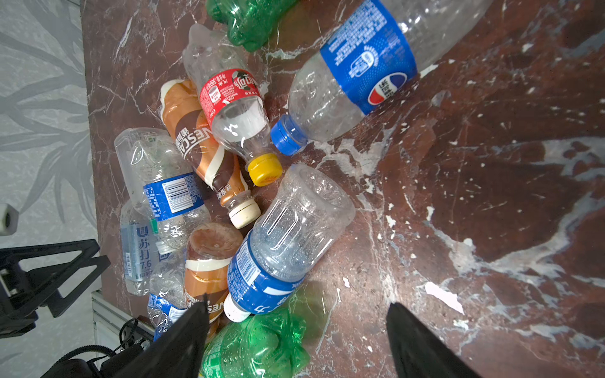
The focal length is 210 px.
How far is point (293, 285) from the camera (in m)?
0.178
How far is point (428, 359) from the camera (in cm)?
6.6
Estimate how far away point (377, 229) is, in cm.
18.0
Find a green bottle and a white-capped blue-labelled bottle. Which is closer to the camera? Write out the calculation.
Green bottle: at (250, 17), depth ≈ 19.0 cm
White-capped blue-labelled bottle: at (309, 214), depth ≈ 14.4 cm
Compare the depths: 14.4 < 19.0
Closer: white-capped blue-labelled bottle
